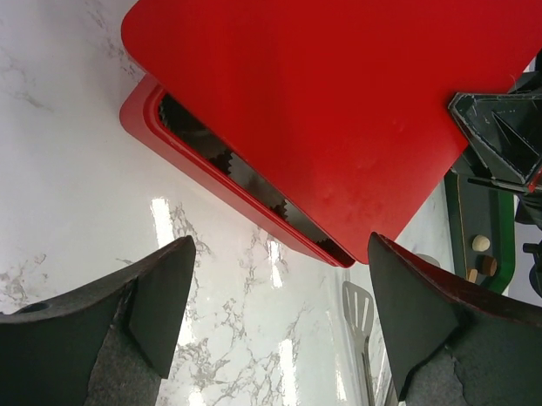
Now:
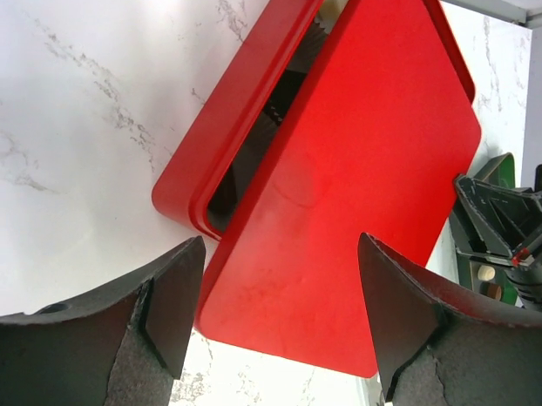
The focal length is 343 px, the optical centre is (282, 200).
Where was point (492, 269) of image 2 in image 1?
[487, 237]
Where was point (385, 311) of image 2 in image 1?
on the gripper
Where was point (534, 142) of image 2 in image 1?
hidden
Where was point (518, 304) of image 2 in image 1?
[515, 280]
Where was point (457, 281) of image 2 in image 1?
[449, 250]
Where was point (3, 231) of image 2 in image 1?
[3, 140]
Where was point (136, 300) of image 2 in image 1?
on the gripper
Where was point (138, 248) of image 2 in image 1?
[128, 172]
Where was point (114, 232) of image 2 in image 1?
[105, 154]
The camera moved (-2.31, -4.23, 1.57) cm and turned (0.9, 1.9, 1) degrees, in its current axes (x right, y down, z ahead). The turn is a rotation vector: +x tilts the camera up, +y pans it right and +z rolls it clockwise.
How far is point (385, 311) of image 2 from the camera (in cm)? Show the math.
Match in image 1: it moves with the camera, so can't triangulate
Depth ≈ 11.1 cm
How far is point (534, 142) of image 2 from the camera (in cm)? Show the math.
Match in image 1: hidden, so can't triangulate
Depth ≈ 64.7 cm
